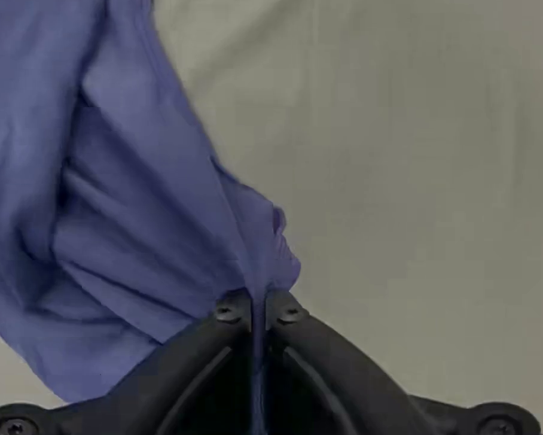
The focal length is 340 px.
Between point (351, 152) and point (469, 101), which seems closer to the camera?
point (351, 152)

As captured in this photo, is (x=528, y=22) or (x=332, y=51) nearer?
(x=332, y=51)

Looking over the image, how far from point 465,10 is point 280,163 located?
291 millimetres

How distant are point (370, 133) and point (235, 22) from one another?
0.123m

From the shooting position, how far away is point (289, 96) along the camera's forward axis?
20.0 cm

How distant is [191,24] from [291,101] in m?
0.095

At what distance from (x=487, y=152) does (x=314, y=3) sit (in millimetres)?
180

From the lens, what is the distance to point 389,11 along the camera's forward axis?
9.81 inches

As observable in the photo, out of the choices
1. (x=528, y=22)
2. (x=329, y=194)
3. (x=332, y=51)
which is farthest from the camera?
(x=528, y=22)

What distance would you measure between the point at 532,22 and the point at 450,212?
35.7 cm

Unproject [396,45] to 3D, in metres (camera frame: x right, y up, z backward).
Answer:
(0.102, 0.132, -0.235)

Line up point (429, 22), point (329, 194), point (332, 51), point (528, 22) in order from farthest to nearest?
point (528, 22) > point (429, 22) > point (332, 51) > point (329, 194)

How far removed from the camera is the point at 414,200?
0.637ft

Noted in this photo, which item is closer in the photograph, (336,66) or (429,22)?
(336,66)

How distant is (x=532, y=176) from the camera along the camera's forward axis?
0.220 meters

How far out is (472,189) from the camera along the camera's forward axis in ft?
0.666

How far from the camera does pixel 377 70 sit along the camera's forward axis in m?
0.220

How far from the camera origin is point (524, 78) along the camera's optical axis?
25.9cm

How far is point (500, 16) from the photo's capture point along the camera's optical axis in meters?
0.295

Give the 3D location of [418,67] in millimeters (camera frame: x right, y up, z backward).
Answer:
(116, 111, -230)

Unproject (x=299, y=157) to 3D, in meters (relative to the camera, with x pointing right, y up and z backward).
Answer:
(0.016, 0.034, -0.191)

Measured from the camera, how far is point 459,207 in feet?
0.652

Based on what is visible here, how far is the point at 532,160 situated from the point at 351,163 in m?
0.170
